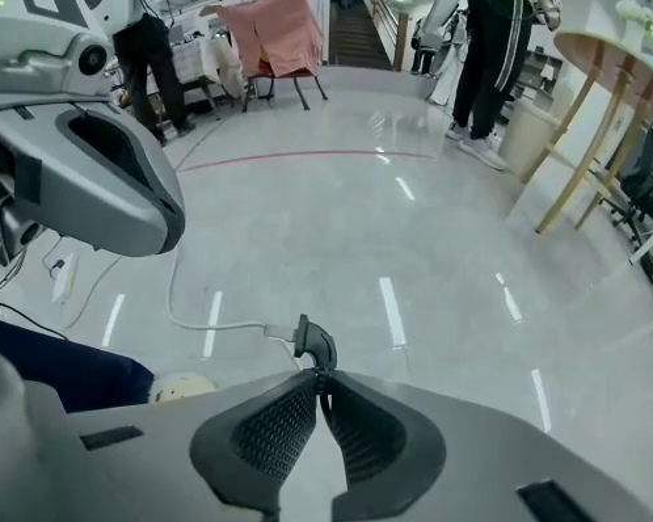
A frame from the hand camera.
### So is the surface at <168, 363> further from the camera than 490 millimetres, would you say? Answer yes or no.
No

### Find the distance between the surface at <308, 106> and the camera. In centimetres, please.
Approximately 133 centimetres.

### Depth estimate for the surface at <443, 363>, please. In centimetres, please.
31 centimetres or so.

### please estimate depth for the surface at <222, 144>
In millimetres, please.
Depth: 914 millimetres.

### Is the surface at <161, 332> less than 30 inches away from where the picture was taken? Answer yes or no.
Yes

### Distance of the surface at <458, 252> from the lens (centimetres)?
About 47 centimetres from the camera.

